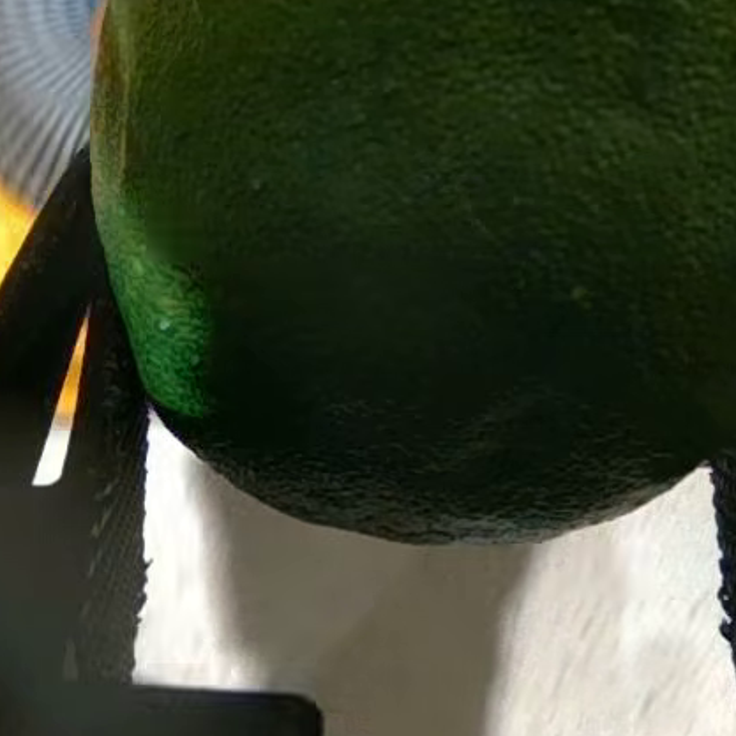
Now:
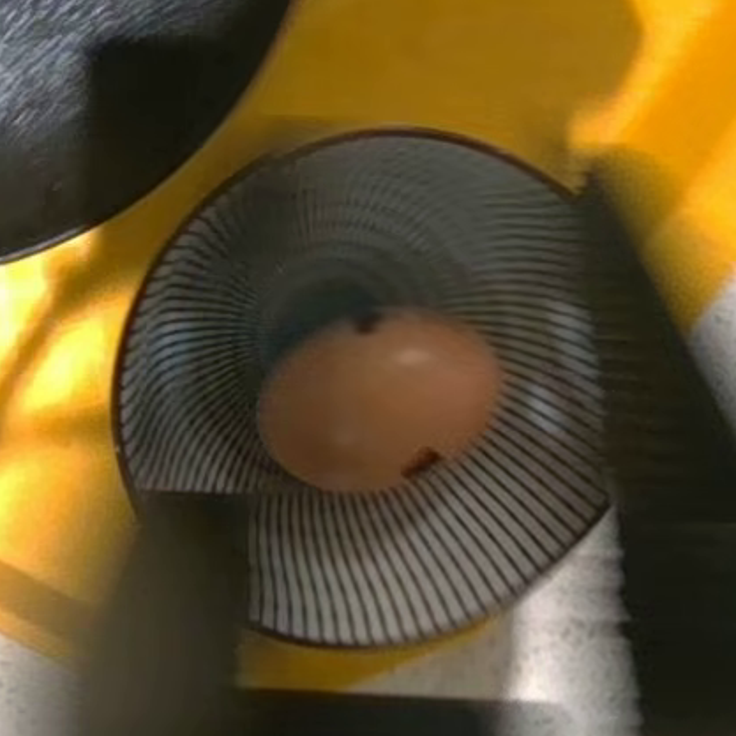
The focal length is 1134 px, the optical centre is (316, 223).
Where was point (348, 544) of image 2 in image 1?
hidden
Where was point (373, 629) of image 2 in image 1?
hidden
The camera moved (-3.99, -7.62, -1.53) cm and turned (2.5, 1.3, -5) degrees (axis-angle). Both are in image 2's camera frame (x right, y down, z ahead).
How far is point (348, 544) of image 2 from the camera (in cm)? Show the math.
Match in image 1: hidden, so can't triangulate
Depth by eye: about 22.9 cm
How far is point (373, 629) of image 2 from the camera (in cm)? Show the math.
Match in image 1: hidden, so can't triangulate
Depth by eye: about 21.6 cm
